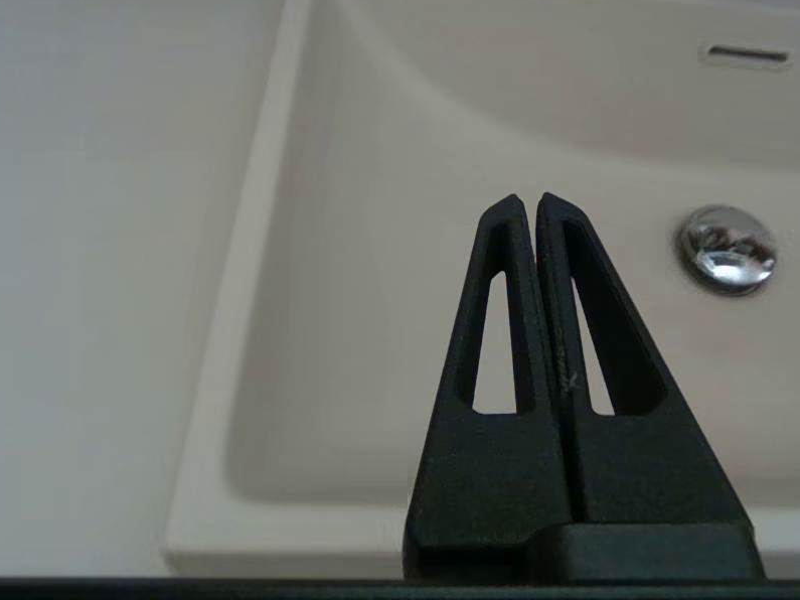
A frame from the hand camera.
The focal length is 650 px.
Do you know how wide the chrome drain plug is? I need it in cm. Return JSON.
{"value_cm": 6.9}
